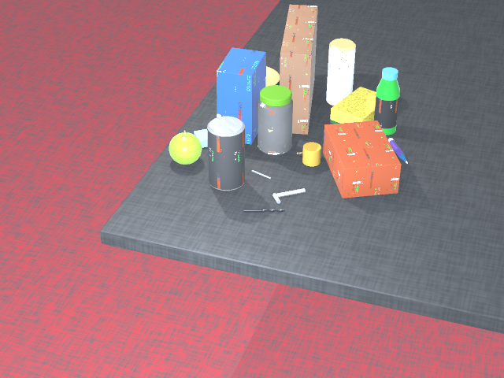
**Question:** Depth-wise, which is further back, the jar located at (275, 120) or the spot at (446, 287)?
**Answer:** the jar located at (275, 120)

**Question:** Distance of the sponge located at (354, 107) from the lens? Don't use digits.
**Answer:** six feet

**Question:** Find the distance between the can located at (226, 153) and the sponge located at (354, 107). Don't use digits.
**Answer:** one foot

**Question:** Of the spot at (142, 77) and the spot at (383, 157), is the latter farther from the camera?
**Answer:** no

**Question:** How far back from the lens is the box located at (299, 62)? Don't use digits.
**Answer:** six feet

